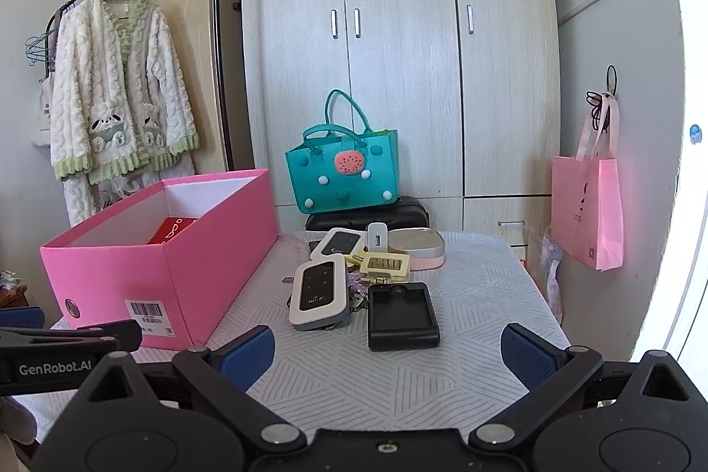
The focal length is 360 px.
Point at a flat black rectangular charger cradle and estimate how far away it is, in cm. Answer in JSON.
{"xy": [403, 316], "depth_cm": 32.9}
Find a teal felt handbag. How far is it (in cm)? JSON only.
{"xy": [345, 170], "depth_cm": 99.2}
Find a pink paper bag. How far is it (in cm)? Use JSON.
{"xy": [589, 211], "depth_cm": 80.1}
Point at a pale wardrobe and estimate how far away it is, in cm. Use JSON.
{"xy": [406, 55], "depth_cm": 105.9}
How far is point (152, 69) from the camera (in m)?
0.980
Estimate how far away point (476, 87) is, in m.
1.095
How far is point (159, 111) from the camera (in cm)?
106.2
